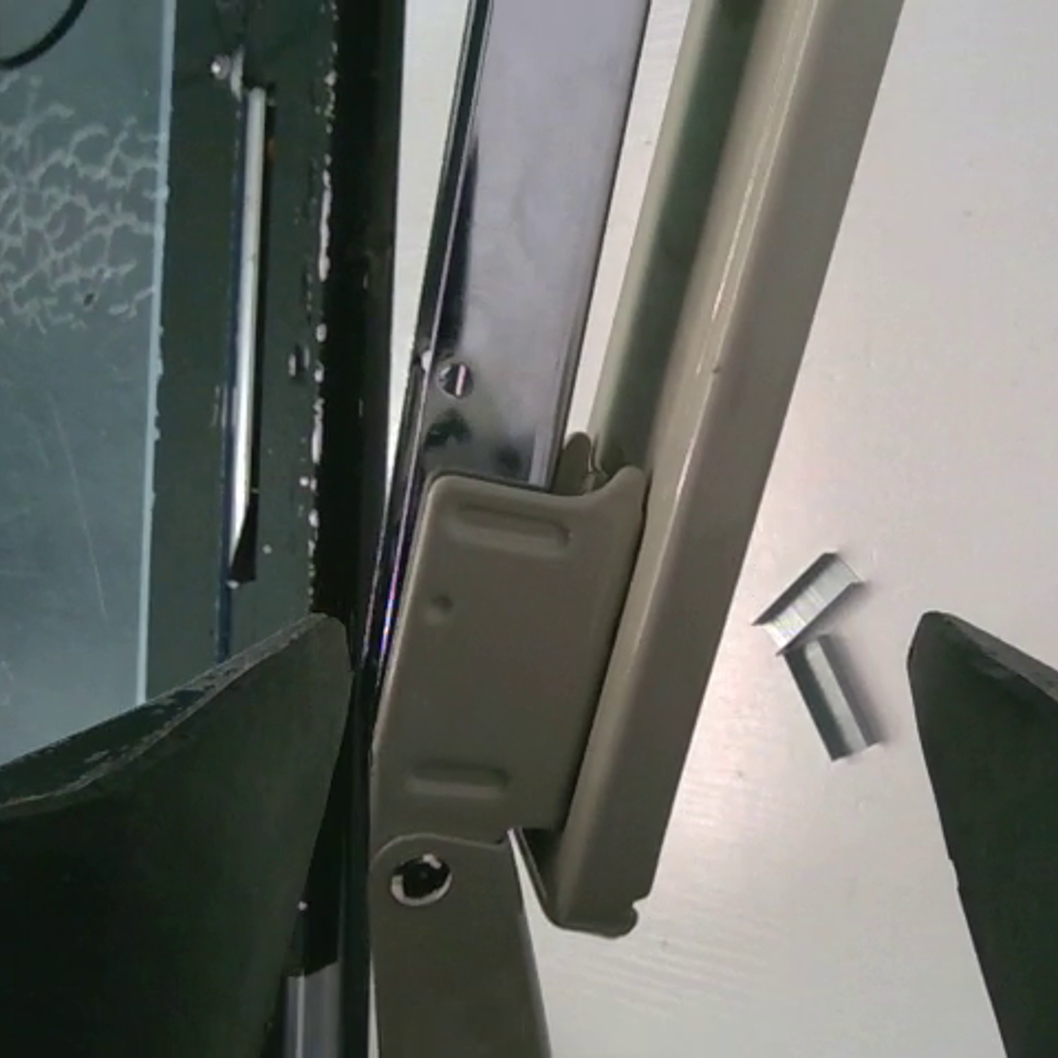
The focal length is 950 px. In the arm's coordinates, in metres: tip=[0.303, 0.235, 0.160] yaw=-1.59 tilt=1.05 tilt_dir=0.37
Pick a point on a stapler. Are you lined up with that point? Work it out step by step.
Stapler: at (732, 331)
Going straight down, the gripper lands at: (914, 607)
Gap right in the image ≈ 0.044 m (as if seen from straight overhead; perspective puts the point's pixel left of the landing spot)
Gap up in the image ≈ 0.032 m
Image right, in the arm's axes = (cos(yaw), sin(yaw)) = (cos(-1.59), sin(-1.59)) = (-0.019, -1.000)
Image up, in the arm's axes = (-sin(yaw), cos(yaw)) = (1.000, -0.019)
Move = gap right × image right + gap up × image up = 0.044 × (-0.019, -1.000) + 0.032 × (1.000, -0.019) = (0.031, -0.045) m
New position = tip + move = (0.303, 0.235) + (0.031, -0.045) = (0.334, 0.190) m
Distance to move = √(0.031² + (-0.045)²) = 0.055 m
Lined up (within 0.02 m)? 0.055 ≥ 0.02, so no
